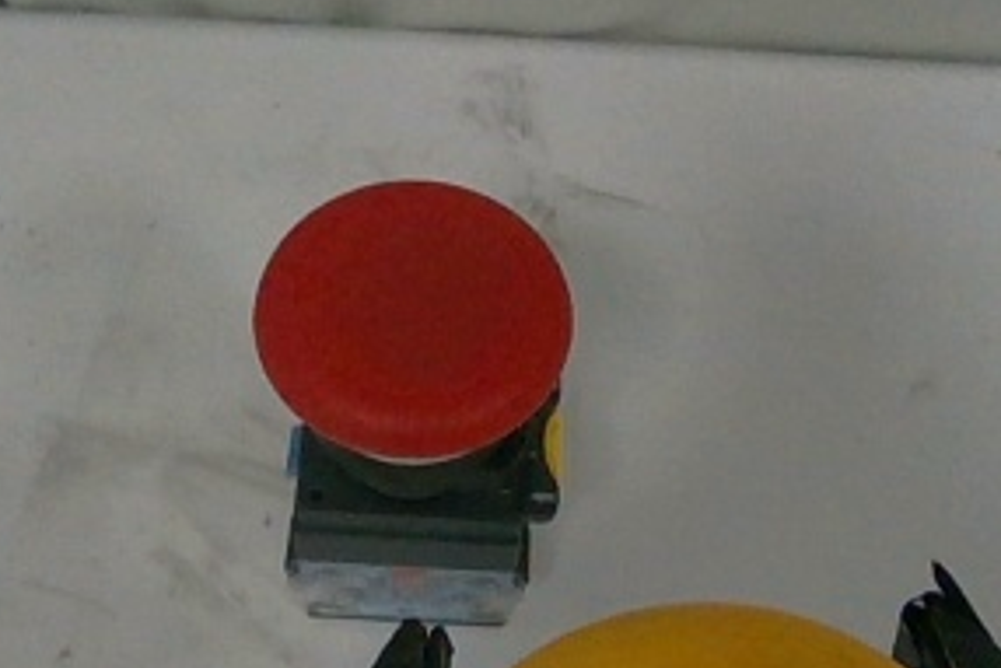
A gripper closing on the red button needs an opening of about 37 mm.
